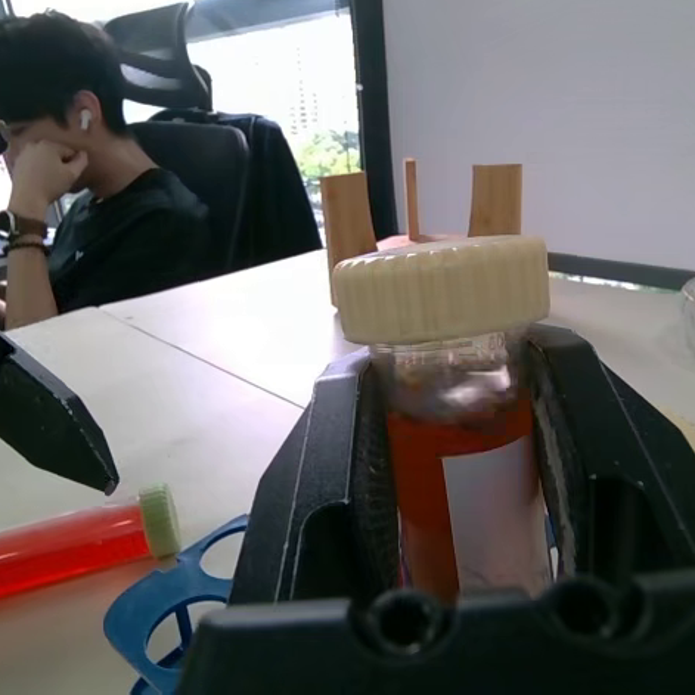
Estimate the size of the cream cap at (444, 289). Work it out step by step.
Physical span ≈ 3.0 cm
Opposite edges: (337, 305), (548, 275)
Span in the image = sqrt((548 - 337)^2 + (305 - 275)^2) = 213 px
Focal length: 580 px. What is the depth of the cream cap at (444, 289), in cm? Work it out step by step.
Distance = focal length * physical span / span in the image = 580 * 3.0 / 213 = 8.2 cm
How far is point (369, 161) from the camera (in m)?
1.00
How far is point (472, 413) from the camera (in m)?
0.09
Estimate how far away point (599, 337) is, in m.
0.51
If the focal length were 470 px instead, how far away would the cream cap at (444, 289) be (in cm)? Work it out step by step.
Distance = focal length * physical span / span in the image = 470 * 3.0 / 213 = 6.6 cm
